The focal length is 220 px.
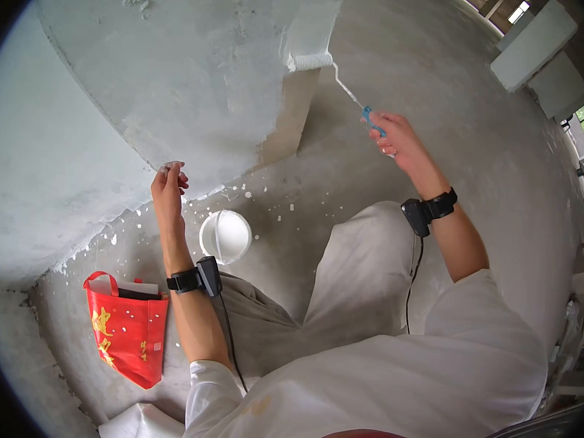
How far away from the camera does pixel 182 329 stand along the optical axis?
329 millimetres

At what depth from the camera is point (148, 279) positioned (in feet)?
2.523

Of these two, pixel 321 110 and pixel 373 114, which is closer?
pixel 373 114

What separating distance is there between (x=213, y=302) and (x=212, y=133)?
1.377 ft

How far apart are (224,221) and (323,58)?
1.943ft

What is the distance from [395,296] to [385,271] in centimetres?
7.1

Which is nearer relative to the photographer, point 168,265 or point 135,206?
point 168,265

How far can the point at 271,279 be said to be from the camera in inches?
33.37

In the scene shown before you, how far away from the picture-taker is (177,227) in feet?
1.177

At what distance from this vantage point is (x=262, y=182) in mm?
925

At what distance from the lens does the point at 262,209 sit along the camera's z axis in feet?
2.951

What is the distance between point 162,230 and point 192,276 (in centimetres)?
9.5

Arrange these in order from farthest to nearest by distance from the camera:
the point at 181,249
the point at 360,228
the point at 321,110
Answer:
1. the point at 321,110
2. the point at 360,228
3. the point at 181,249

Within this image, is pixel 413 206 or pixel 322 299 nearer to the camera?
pixel 413 206

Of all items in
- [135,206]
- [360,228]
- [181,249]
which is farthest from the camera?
[135,206]

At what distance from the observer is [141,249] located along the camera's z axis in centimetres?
79.8

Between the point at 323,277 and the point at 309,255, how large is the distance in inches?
14.70

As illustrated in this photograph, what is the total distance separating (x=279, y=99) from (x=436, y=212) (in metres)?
0.468

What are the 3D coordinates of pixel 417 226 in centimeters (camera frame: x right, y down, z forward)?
(21.9, 1.5, 34.8)

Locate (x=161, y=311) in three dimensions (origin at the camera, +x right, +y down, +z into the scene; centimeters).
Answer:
(-49.6, 35.3, 68.8)

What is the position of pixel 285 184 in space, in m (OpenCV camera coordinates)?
(-0.026, -0.146, 0.939)

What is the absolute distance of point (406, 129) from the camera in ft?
1.070

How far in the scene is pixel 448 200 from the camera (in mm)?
308
